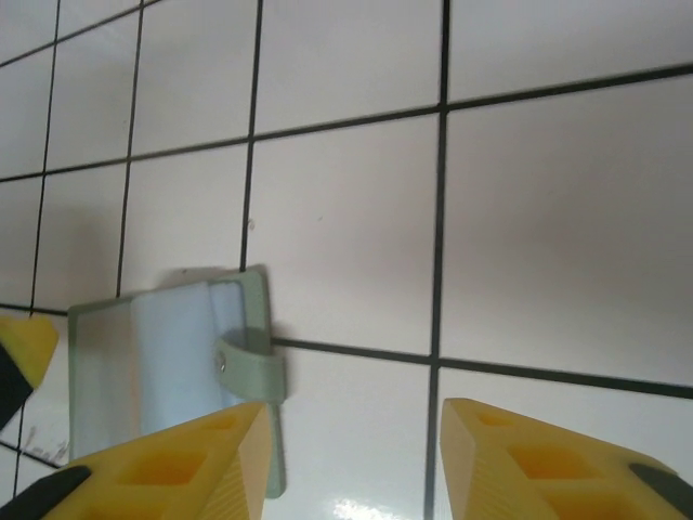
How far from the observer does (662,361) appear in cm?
13.1

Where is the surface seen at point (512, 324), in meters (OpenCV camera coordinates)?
(0.060, 0.021, 0.152)

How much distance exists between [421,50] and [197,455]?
0.171 meters

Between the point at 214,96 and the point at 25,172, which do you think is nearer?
the point at 214,96

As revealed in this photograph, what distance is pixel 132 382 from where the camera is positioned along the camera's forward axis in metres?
0.248

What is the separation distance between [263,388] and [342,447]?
0.044 metres

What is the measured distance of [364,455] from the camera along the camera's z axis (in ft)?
0.577

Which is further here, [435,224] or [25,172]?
[25,172]

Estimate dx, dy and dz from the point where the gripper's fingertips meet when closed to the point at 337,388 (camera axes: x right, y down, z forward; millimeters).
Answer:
(-6, 19, 91)

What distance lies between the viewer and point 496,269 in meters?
0.156

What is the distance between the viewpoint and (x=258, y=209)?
0.212 metres

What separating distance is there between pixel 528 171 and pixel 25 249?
1.147ft

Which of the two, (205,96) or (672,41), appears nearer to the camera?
(672,41)

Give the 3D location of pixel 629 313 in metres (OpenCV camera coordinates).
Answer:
(0.091, 0.016, 0.136)

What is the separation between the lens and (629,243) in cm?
13.7

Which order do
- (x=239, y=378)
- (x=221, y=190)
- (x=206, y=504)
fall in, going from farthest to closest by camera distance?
(x=221, y=190) → (x=239, y=378) → (x=206, y=504)

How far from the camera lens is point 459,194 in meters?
0.165

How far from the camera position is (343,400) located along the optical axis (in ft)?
0.597

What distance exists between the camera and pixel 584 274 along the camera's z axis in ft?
0.468

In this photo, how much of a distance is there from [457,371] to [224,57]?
20.0 centimetres

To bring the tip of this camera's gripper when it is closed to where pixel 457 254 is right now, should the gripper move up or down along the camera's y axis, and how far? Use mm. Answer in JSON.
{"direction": "up", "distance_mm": 38}

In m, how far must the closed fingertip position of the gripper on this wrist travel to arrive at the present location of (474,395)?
0.079

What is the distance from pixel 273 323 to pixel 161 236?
0.094 meters

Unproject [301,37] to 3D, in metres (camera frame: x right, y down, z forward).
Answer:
(-0.022, -0.111, 0.207)

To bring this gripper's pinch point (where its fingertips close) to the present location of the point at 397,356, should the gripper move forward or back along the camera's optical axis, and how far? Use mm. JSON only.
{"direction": "forward", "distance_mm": 79}

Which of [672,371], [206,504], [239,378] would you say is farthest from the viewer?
[239,378]

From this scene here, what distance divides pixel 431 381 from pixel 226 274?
116mm
